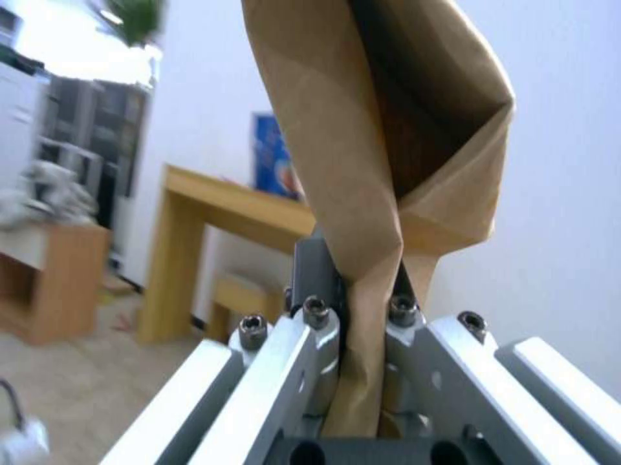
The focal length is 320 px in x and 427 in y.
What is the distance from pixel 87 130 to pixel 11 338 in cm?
226.6

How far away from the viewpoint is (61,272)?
1.473 metres

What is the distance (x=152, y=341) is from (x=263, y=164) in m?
0.958

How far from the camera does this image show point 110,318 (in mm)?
1877

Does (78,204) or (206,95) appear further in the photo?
(206,95)

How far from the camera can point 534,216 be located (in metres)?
1.418

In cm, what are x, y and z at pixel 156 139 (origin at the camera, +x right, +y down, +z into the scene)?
(-123.1, -55.1, 243.9)

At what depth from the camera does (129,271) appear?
2.492m

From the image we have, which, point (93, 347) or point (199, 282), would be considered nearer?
point (93, 347)

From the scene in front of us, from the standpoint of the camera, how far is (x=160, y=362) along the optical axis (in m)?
1.570

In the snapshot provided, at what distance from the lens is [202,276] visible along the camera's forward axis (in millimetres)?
2139

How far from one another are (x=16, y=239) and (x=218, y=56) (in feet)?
4.675

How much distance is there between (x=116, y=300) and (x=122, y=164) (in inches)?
48.35

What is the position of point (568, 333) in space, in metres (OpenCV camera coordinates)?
(1.127, 0.334, 1.370)

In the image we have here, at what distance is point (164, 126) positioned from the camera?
240.4 cm

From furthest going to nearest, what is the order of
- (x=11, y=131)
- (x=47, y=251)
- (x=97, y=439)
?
1. (x=11, y=131)
2. (x=47, y=251)
3. (x=97, y=439)

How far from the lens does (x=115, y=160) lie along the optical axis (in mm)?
2974
